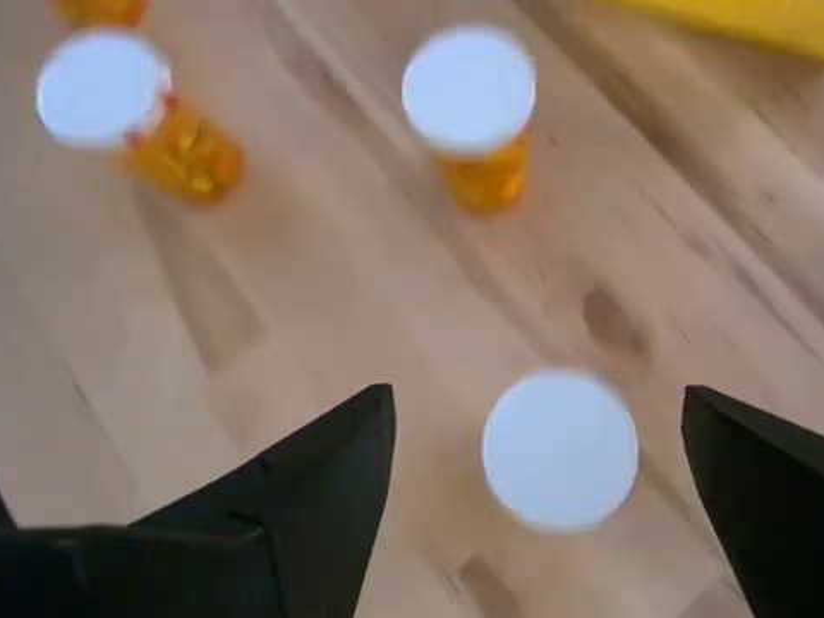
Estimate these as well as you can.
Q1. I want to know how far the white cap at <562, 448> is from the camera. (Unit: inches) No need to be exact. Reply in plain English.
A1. The distance from the camera to the white cap at <562, 448> is 6 in.

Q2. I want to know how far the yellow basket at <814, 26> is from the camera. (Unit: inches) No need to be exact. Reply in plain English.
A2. The distance from the camera to the yellow basket at <814, 26> is 9 in.

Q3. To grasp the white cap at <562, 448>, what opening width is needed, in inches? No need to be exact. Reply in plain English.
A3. Edge to edge, the white cap at <562, 448> spans 2 in.

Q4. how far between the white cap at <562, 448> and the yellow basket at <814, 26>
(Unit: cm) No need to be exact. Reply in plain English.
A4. The direct distance between the white cap at <562, 448> and the yellow basket at <814, 26> works out to 20 cm.

